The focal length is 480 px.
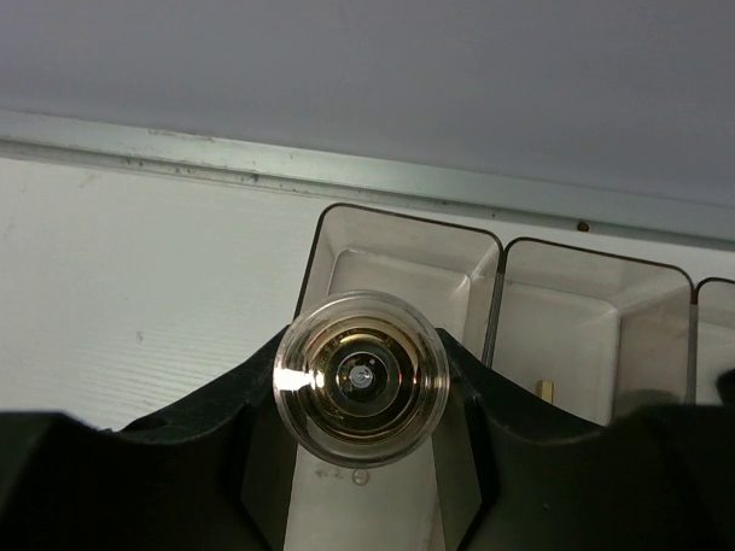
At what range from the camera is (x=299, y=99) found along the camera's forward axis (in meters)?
0.25

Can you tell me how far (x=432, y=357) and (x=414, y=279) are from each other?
0.520 feet

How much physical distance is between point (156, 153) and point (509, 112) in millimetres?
211

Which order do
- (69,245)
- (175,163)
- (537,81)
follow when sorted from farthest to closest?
1. (175,163)
2. (69,245)
3. (537,81)

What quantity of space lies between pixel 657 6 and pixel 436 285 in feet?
0.49

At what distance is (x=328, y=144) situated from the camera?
288 mm

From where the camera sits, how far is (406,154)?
287 millimetres

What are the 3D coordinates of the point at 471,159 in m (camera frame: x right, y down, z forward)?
(0.061, -0.068, 0.279)

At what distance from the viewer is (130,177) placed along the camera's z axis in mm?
275

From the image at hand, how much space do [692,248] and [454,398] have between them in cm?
24.6

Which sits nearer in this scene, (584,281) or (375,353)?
(375,353)

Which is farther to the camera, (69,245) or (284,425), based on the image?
(69,245)

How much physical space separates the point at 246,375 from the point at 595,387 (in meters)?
0.21

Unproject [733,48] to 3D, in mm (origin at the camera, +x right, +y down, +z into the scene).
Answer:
(135, -84, 174)

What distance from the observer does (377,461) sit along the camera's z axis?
9.2 centimetres

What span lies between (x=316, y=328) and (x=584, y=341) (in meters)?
0.20

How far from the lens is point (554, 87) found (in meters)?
0.21

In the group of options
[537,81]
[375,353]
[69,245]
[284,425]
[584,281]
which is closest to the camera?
[284,425]

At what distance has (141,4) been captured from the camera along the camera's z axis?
0.650 feet

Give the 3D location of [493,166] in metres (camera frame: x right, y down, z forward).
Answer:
(0.075, -0.065, 0.283)

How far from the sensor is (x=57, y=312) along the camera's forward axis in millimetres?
254

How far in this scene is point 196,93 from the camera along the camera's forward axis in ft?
0.86

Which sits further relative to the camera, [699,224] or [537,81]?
[699,224]
